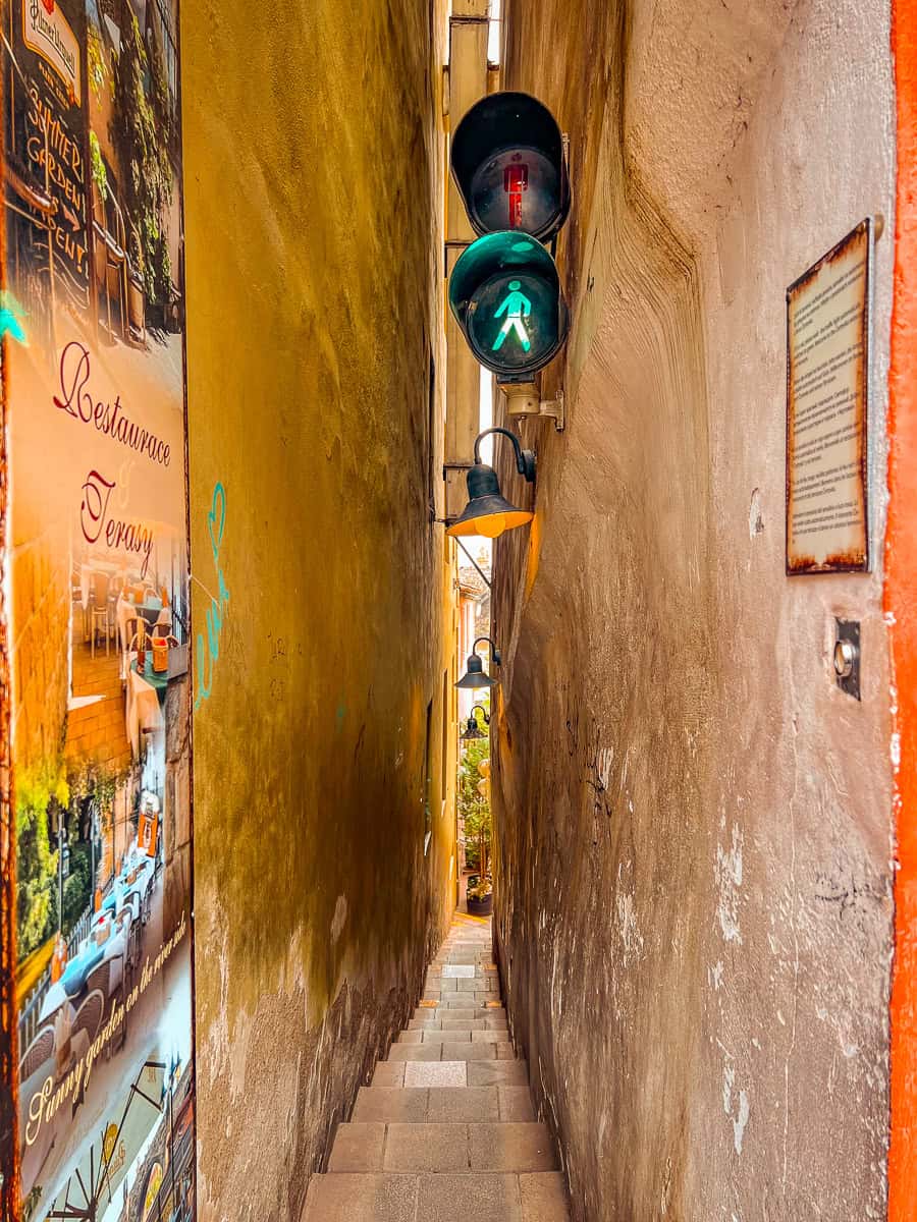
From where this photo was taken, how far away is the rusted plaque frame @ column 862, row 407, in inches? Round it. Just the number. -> 37
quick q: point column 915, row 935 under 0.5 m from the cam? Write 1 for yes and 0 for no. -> 0
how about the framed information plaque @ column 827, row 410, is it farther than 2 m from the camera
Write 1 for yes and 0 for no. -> 0
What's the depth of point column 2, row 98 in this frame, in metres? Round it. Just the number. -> 0.98
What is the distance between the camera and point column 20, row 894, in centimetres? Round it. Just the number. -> 101
